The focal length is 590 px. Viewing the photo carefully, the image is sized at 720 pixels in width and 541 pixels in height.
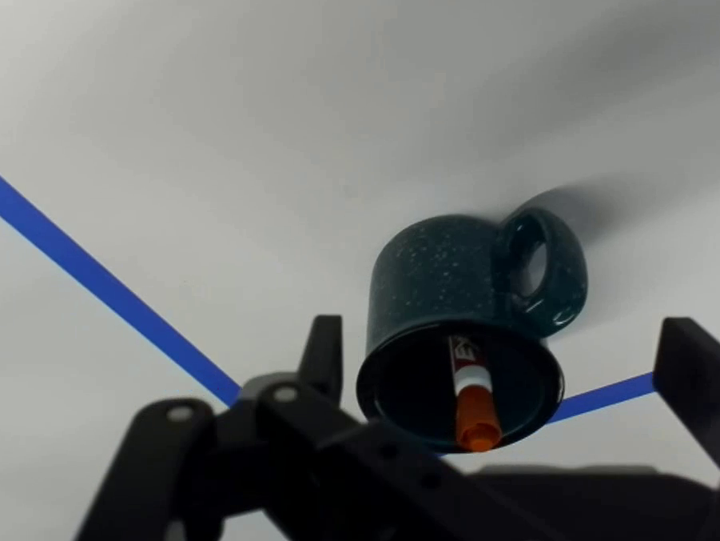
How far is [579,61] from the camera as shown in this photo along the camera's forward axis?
0.898ft

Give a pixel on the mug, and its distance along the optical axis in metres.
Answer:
(431, 277), 0.292 metres

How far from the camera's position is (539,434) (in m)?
0.46

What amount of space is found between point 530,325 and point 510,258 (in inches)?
2.01

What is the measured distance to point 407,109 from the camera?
0.965 ft

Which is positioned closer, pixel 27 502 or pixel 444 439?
pixel 444 439

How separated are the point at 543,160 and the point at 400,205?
0.08 meters

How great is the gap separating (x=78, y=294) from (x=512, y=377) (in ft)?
0.91

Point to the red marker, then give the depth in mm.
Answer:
[474,400], 259 mm

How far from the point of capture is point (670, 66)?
273mm

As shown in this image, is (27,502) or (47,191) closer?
(47,191)

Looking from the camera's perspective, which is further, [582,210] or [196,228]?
[196,228]

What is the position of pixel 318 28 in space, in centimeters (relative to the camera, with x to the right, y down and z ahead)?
(-1.9, -11.1, 27.1)

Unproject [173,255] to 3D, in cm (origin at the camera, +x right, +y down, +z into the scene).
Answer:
(-11.3, -0.9, 36.3)

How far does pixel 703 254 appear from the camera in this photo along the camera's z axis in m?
0.34

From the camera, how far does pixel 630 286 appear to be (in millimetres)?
362

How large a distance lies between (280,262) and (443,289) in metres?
0.12

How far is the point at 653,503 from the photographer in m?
0.09

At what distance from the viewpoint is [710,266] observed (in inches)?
13.75
